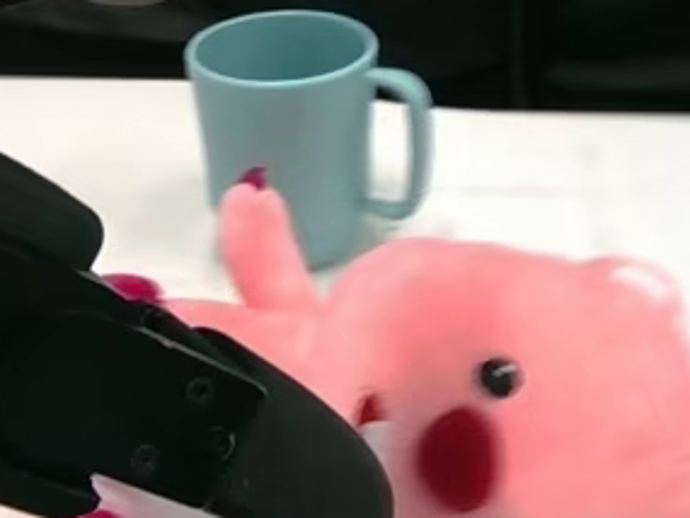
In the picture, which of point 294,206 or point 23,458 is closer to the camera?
point 23,458

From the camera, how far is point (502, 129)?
531mm

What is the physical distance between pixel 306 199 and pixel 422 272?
0.568 feet

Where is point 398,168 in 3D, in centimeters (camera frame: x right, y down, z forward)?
(2.7, -4.8, 50.0)

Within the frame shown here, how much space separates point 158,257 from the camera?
440 mm

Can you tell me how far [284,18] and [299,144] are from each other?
0.077 meters

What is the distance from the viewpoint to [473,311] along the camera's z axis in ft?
0.804

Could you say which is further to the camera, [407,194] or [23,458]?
[407,194]

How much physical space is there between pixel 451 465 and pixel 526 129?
0.329 m

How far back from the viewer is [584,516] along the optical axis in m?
0.234

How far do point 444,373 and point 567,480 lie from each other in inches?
1.46

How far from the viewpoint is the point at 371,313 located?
247 mm

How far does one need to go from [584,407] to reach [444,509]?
42 mm

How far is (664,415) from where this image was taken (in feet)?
0.806

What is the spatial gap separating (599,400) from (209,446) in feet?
0.503

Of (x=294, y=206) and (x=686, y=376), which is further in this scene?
(x=294, y=206)

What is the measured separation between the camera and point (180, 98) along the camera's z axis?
0.573 meters

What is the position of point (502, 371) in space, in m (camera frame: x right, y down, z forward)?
(0.037, 0.027, 0.239)

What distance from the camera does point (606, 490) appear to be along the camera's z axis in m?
0.236

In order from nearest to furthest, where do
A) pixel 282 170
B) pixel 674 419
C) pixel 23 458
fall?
1. pixel 23 458
2. pixel 674 419
3. pixel 282 170

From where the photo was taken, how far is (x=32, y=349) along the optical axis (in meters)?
0.096

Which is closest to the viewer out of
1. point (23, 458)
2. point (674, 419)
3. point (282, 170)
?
point (23, 458)

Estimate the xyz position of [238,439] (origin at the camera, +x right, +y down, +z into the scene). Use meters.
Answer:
(-0.012, 0.020, 0.110)
